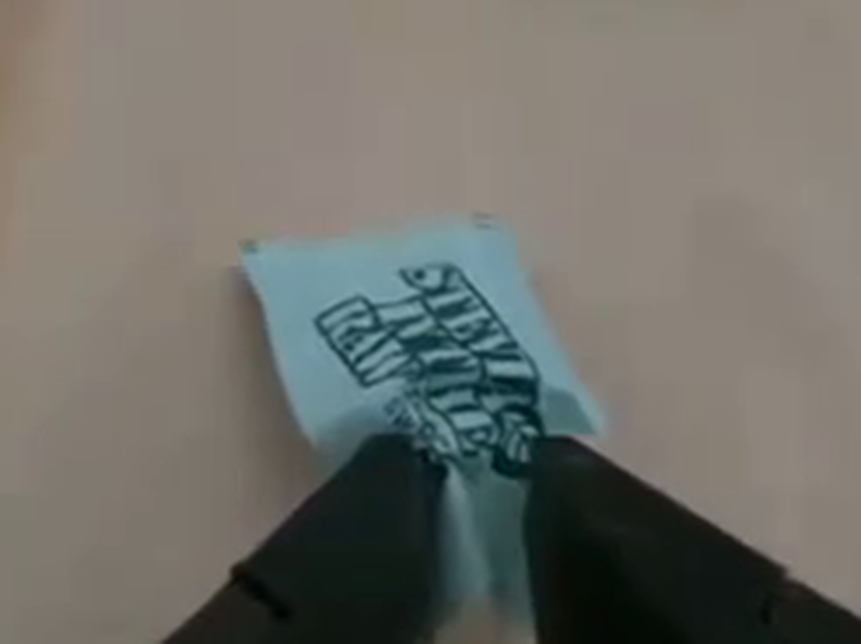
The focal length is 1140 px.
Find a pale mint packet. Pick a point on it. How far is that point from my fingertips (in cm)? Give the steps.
Where the fingertips would meet: at (466, 479), depth ≈ 10.9 cm
Pale mint packet: at (414, 348), depth ≈ 12.6 cm
Ahead = object depth - fingertip depth = 12.6 - 10.9 = 1.7 cm
Right of the fingertips ≈ -0.4 cm
Down from the fingertips ≈ -1.2 cm
Distance = √(ahead² + right² + down²) = √(1.7² + (-0.4)² + (-1.2)²) = 2.1 cm
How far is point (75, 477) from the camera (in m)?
0.122
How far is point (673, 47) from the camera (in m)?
0.161
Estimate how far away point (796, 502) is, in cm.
12.9
